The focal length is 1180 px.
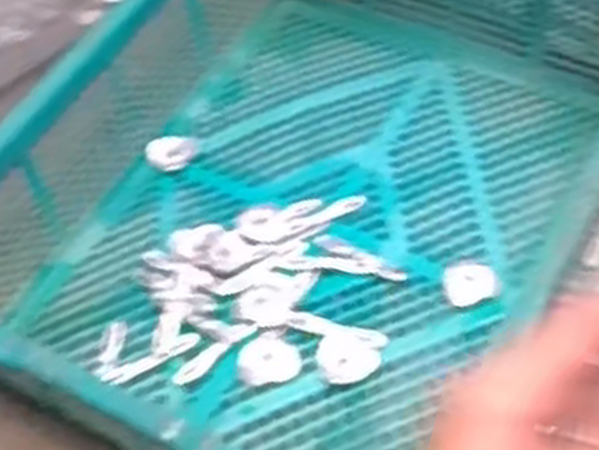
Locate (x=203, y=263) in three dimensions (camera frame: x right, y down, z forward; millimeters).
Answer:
(-67, 26, 830)

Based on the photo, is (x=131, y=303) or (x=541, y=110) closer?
(x=131, y=303)

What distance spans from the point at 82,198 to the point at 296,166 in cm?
16.1

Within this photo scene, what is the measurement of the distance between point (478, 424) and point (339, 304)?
0.478 meters

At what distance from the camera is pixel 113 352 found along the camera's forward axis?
802mm

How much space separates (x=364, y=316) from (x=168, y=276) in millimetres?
139

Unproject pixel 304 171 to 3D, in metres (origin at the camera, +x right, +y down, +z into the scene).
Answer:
(0.004, -0.040, 0.889)

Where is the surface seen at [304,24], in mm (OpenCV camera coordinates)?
(4, -172, 996)

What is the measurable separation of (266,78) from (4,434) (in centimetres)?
35.1

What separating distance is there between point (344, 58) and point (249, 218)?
0.620 feet

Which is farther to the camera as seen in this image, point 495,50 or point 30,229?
point 495,50

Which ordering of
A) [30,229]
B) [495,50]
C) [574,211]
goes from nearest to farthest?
1. [574,211]
2. [30,229]
3. [495,50]

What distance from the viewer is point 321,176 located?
88.6 centimetres

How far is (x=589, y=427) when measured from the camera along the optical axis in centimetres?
32.2

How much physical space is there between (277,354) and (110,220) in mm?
177

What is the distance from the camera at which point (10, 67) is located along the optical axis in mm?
971

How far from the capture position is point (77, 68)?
2.689 feet

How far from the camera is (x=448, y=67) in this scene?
3.113ft

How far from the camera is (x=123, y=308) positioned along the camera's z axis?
82.3 centimetres

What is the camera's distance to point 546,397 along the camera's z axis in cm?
33.3

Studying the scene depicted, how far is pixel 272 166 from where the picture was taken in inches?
35.29

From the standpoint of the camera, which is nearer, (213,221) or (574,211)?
(574,211)

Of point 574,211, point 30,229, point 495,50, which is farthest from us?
point 495,50
